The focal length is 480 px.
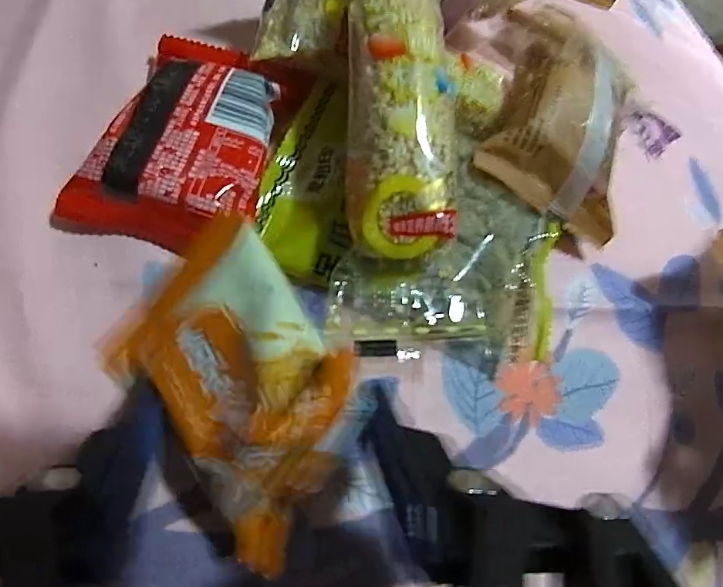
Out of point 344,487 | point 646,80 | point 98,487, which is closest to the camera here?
point 98,487

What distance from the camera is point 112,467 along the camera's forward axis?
0.08 m

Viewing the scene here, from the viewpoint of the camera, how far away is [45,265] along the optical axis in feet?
0.41

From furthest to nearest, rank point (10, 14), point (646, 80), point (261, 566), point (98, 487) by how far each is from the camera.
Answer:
point (646, 80) → point (10, 14) → point (261, 566) → point (98, 487)

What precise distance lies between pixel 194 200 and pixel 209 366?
4.9 cm

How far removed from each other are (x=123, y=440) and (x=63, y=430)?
44 mm

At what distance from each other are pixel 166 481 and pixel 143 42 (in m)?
0.17

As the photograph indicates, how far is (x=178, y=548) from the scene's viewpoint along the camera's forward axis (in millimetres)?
110

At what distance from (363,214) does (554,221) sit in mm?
86

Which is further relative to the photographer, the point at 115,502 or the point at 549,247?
the point at 549,247

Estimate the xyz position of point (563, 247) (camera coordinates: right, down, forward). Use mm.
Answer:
(82, -17, 178)

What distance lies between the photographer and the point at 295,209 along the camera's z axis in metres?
0.14

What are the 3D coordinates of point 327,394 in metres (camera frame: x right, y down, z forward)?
(-0.007, 0.023, 0.106)

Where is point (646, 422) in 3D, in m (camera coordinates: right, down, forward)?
(0.119, 0.052, 0.164)

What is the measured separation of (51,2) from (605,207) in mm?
264

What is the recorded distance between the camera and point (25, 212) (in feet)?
0.42

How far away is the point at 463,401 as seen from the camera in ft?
0.48

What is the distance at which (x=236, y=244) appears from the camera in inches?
4.26

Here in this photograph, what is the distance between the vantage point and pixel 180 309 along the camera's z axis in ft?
0.35

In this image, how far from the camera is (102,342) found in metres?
0.12

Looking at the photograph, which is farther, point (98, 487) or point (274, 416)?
point (274, 416)

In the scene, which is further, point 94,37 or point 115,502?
point 94,37
